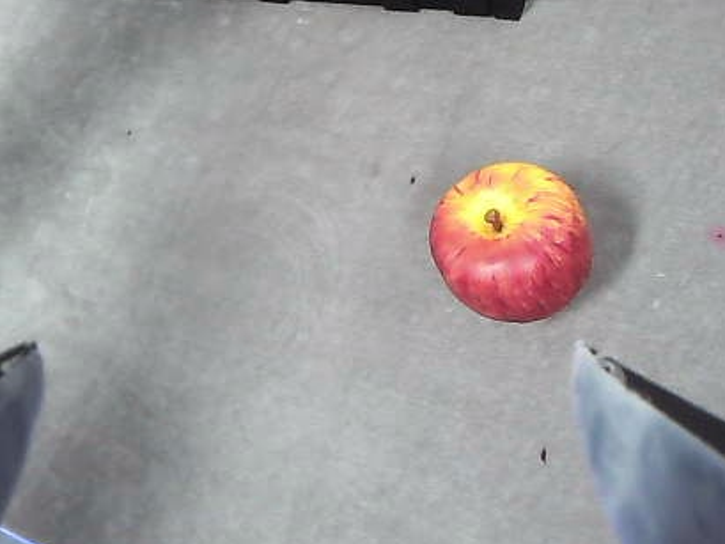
Question: Point to an apple, then give the depth in inches.
Answer: (509,241), 13.9 in

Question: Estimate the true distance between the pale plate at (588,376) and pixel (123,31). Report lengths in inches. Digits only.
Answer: not in this picture

